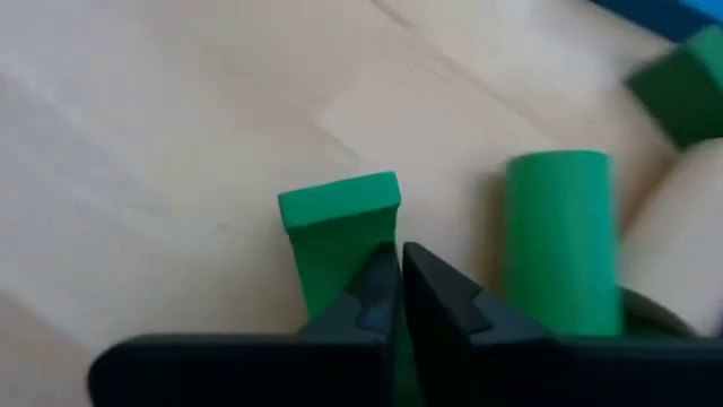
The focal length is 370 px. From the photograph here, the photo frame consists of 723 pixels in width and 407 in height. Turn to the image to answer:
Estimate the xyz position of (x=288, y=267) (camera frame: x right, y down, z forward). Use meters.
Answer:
(-0.023, 0.021, 0.116)

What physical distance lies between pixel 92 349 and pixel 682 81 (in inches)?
8.10

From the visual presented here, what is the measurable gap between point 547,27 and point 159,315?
16.5 cm

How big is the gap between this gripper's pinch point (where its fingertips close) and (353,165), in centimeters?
3.6

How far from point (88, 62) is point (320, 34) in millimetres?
75

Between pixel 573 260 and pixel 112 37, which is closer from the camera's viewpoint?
pixel 573 260

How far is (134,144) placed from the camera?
0.12 m

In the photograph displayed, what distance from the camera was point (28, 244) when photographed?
109 mm

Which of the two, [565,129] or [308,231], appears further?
[565,129]

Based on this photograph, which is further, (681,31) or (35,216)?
(681,31)

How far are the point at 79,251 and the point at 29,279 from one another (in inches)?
0.60

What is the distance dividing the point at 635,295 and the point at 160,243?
139 millimetres

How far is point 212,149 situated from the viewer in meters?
0.12

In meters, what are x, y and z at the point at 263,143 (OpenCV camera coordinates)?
(-0.032, -0.019, 0.120)

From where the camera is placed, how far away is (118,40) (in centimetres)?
11.9

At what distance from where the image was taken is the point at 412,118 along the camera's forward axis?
0.13 meters

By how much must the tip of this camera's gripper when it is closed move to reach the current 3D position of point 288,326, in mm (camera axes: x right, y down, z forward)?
(-33, 20, 5)

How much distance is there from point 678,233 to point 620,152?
40 millimetres

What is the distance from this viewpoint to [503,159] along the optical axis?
128mm

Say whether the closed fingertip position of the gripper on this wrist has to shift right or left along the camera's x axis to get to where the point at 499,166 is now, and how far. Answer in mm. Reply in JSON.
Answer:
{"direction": "right", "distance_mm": 38}

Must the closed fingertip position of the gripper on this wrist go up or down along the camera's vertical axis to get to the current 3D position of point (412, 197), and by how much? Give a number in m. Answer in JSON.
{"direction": "up", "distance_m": 0.020}

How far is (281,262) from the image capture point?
116 millimetres

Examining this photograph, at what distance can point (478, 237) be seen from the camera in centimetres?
12.4

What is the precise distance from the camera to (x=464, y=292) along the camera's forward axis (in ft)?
0.24

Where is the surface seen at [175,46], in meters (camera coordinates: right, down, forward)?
(-0.061, -0.051, 0.120)
